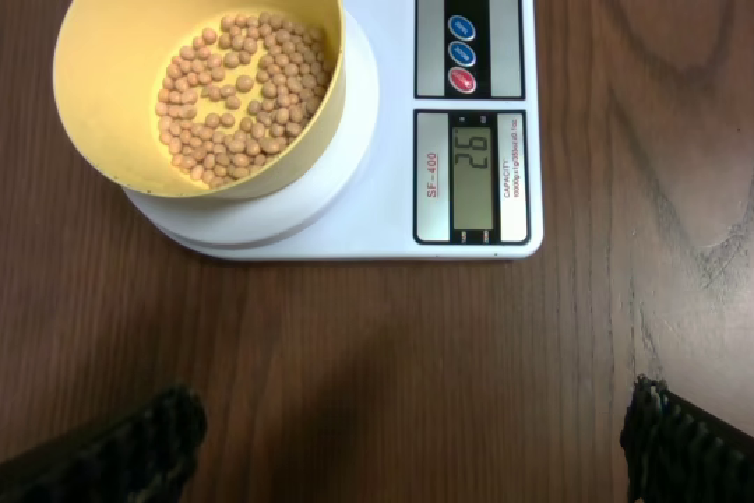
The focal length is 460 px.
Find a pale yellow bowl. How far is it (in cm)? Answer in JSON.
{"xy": [123, 35], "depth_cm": 19.9}
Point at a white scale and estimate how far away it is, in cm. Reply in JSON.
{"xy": [418, 189], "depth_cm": 21.9}
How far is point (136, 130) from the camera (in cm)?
20.5
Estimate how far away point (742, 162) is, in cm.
22.4
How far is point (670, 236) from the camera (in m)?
0.221
